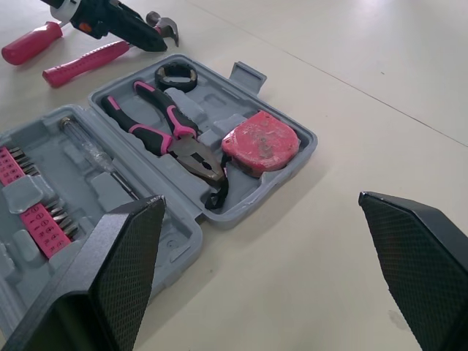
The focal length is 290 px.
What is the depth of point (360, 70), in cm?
36.0
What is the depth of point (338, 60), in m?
0.375
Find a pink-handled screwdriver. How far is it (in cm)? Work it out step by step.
Location: (33, 43)
Opposite edges: (30, 31), (42, 51)
Apparent size = sqrt((42 - 30)**2 + (51 - 31)**2) = 23 px
Physical size ~ 2.7 cm
Depth = focal length * physical size / apparent size = 290 * 2.7 / 23 = 34.0 cm
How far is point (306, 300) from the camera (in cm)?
18.7
